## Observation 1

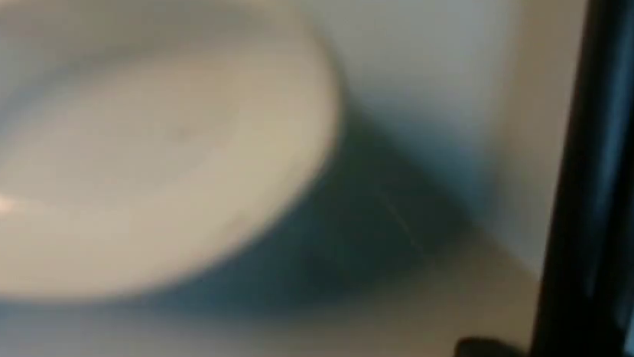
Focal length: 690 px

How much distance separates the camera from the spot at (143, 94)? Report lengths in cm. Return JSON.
{"result_cm": 10.2}
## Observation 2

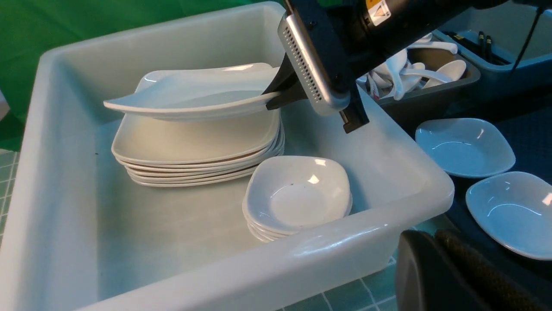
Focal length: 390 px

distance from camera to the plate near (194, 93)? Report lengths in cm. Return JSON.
{"result_cm": 65.4}
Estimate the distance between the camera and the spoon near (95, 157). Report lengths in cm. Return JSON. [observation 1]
{"result_cm": 10.6}
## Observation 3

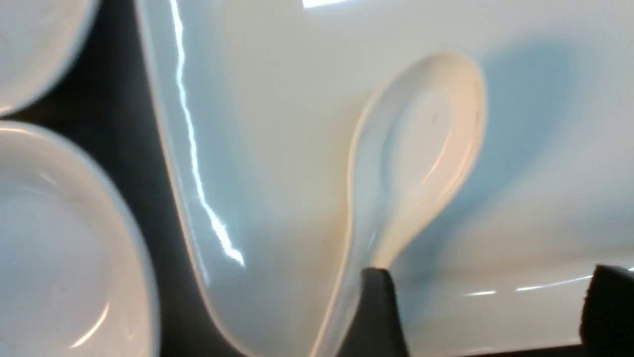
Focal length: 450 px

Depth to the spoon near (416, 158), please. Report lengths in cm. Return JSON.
{"result_cm": 17.1}
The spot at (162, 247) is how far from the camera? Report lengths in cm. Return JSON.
{"result_cm": 19.2}
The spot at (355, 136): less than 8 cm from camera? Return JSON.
{"result": false}
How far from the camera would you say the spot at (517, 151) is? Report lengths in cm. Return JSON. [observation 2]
{"result_cm": 58.9}
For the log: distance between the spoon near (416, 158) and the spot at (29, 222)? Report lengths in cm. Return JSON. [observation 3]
{"result_cm": 15.7}
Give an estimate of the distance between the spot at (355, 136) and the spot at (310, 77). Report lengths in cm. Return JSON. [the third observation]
{"result_cm": 2.8}
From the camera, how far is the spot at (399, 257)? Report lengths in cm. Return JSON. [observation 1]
{"result_cm": 11.6}
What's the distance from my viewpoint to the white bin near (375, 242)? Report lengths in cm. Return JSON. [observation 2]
{"result_cm": 34.5}
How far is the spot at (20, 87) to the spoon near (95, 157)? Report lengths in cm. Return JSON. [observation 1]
{"result_cm": 1.5}
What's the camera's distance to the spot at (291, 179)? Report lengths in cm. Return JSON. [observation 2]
{"result_cm": 52.1}
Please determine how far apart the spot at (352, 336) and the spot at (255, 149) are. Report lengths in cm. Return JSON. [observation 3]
{"result_cm": 10.5}
